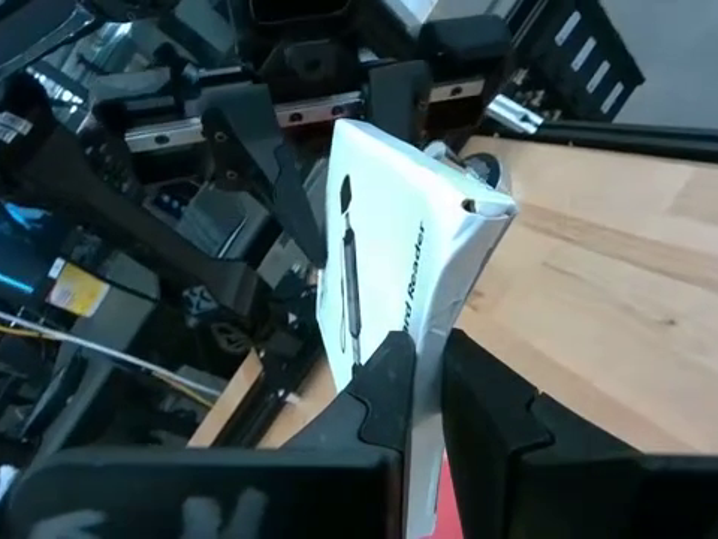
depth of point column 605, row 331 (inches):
13.9
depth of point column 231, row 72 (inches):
8.4
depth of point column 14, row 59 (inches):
13.2
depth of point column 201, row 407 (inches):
36.8
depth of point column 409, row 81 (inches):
8.3
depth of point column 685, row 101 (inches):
51.0
